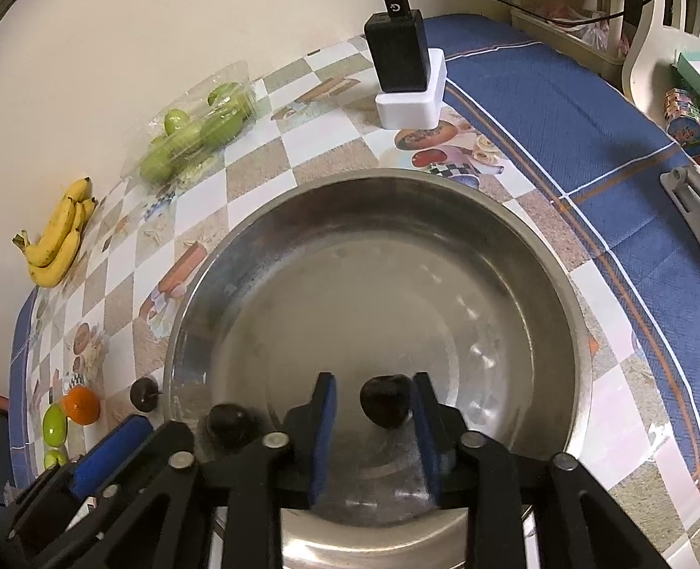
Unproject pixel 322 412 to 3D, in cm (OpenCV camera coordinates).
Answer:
(-0.9, 4.1, 9.4)

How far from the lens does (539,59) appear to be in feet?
0.795

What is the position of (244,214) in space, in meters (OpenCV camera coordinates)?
(-0.089, -0.059, 0.248)

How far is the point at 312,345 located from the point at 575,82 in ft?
1.197

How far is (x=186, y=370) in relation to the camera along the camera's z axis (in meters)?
0.176

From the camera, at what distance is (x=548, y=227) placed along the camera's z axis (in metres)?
0.164

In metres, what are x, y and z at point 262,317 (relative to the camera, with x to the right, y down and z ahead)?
(-0.057, 0.021, 0.198)

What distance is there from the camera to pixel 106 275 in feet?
0.982

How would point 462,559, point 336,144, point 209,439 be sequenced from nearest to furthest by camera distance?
point 462,559 → point 209,439 → point 336,144

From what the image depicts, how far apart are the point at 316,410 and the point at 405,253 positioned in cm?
11.7

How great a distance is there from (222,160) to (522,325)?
31.9 centimetres

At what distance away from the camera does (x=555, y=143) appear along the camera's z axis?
18.9 centimetres

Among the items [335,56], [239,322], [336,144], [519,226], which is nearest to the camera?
[519,226]

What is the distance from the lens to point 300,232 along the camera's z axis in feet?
0.663

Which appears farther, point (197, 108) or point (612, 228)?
point (197, 108)

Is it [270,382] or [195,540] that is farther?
[270,382]

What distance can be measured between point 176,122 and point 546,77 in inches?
17.73

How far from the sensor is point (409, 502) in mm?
128

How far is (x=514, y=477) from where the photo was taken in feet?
0.188

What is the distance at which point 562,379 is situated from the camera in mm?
111

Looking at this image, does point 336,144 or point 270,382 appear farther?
point 336,144

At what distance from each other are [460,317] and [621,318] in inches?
3.96

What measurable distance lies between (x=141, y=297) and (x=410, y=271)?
9.89 inches
